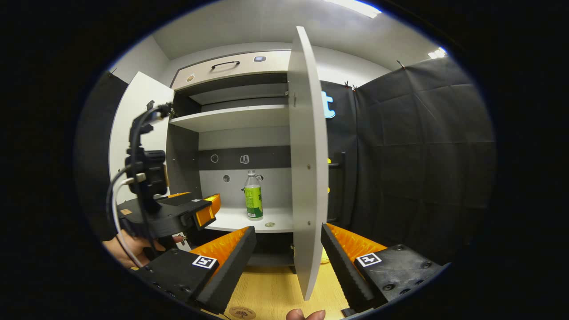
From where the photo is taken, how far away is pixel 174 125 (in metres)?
0.45

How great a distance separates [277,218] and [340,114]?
1034 millimetres

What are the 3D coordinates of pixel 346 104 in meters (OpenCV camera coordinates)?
(0.552, -0.598, 1.098)

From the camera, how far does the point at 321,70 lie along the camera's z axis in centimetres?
116.1

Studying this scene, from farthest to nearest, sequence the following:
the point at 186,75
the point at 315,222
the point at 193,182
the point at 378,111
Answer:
the point at 378,111 > the point at 193,182 > the point at 186,75 > the point at 315,222

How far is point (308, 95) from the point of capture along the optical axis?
0.578 feet

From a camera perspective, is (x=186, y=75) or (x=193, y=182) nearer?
(x=186, y=75)

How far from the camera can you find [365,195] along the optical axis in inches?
38.94

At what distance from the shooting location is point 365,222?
3.101 feet

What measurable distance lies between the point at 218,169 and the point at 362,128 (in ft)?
3.66

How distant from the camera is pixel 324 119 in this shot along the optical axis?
0.16 m

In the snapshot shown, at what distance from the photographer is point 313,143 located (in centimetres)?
17.2

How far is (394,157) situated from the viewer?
73.7cm

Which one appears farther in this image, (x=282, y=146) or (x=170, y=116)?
(x=282, y=146)

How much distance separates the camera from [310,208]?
0.20m

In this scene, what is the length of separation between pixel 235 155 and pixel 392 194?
3.345 feet

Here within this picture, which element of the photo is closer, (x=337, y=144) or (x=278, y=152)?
(x=278, y=152)

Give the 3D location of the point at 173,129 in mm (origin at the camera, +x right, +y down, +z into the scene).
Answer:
(-464, -159, 440)

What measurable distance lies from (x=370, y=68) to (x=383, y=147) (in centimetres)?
215.9

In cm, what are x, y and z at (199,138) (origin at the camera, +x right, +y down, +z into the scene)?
(-48.2, -15.7, 69.0)

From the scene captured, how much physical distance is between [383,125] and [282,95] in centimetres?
74.6

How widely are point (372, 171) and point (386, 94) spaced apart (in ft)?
2.26

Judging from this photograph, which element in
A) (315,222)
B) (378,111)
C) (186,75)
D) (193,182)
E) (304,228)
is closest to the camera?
(315,222)
